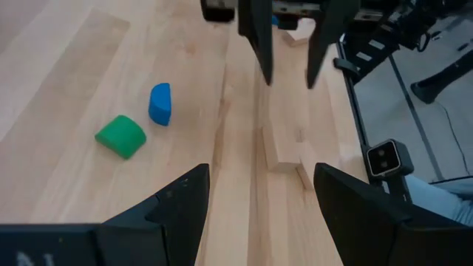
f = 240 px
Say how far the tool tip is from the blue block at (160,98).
Looks like 0.175 m.
